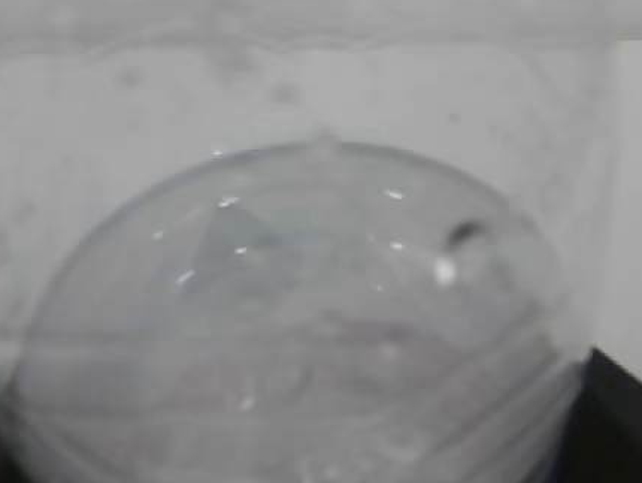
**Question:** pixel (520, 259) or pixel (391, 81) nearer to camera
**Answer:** pixel (520, 259)

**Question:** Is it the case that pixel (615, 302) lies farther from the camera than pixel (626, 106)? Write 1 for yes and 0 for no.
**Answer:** 0

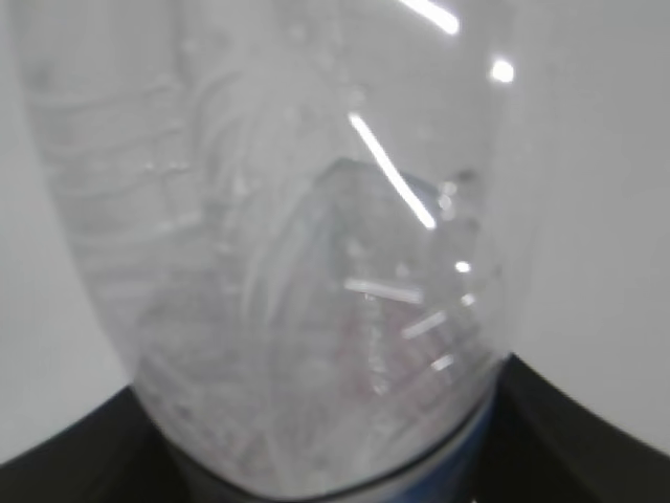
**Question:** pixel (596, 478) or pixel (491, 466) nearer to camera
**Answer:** pixel (596, 478)

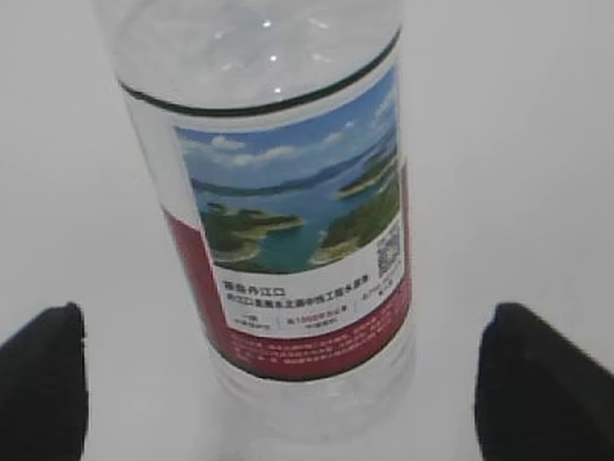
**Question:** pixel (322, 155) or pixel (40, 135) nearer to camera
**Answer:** pixel (322, 155)

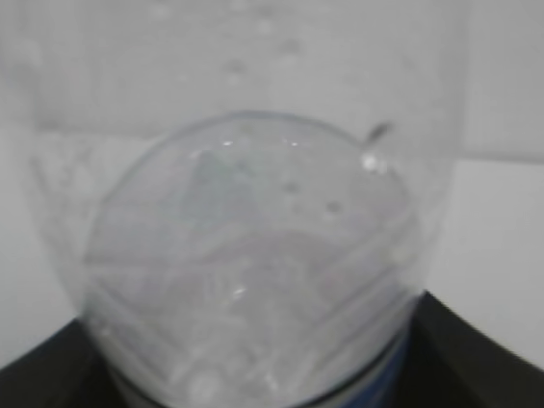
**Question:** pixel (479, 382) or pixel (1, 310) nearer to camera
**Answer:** pixel (479, 382)

